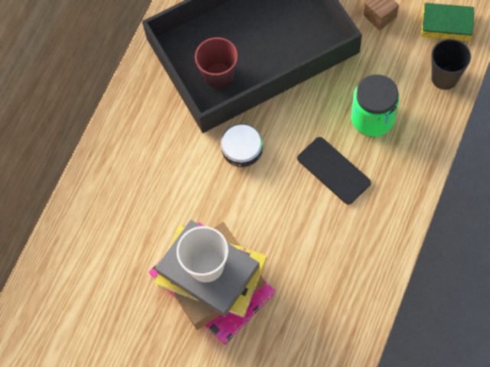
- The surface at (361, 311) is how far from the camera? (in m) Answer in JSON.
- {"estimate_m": 1.89}
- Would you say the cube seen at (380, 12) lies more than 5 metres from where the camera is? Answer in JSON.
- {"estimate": false}
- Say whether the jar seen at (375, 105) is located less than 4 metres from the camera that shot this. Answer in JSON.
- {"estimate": true}
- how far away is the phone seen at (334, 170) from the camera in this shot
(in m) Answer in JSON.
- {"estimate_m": 1.99}
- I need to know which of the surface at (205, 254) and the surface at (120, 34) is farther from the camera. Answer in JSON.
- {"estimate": "surface at (120, 34)"}
